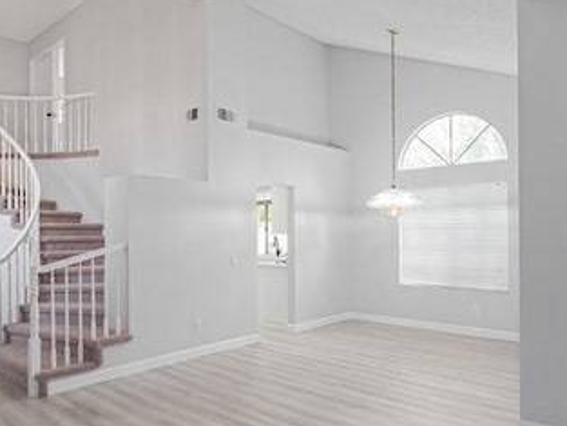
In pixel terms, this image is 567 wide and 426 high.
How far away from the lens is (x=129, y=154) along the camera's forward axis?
6609 millimetres

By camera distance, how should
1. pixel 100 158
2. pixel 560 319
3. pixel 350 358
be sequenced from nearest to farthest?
pixel 560 319, pixel 350 358, pixel 100 158

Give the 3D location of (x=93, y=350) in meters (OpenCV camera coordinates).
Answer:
(-1.84, 1.33, 4.60)

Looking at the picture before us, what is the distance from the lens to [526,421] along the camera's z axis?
3444mm

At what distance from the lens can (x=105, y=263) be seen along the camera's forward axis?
478 centimetres

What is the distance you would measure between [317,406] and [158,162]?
3749mm

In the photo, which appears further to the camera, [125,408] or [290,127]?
[290,127]

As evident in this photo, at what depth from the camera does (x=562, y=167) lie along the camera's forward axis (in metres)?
3.40

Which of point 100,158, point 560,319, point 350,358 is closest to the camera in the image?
point 560,319

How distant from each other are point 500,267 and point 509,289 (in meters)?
0.30

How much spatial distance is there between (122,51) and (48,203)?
2.37m

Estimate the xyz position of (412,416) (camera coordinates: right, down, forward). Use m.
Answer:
(0.96, 1.55, 3.82)

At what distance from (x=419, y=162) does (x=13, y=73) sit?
7.04 meters

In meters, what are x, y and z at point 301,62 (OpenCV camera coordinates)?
(0.25, -2.33, 7.92)

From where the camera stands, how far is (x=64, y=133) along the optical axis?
25.0ft

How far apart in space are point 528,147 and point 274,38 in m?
4.79

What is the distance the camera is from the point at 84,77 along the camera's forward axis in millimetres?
7388

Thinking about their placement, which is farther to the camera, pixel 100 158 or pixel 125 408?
pixel 100 158

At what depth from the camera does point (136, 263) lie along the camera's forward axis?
4942mm

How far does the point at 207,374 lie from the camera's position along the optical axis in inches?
191

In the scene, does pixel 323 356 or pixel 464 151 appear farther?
pixel 464 151

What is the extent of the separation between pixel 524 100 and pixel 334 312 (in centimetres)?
497

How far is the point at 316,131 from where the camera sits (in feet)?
27.0
